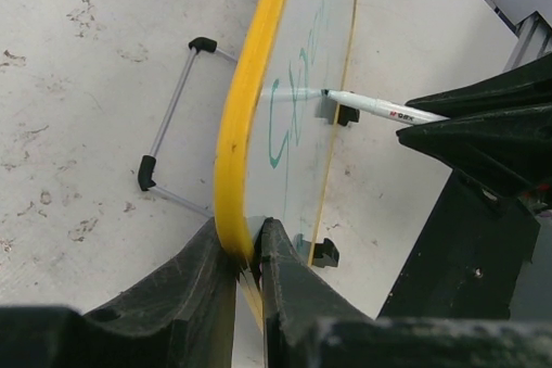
Input: Are my finger tips less than 350 mm off from the white marker at [381, 108]? True or false?
Output: True.
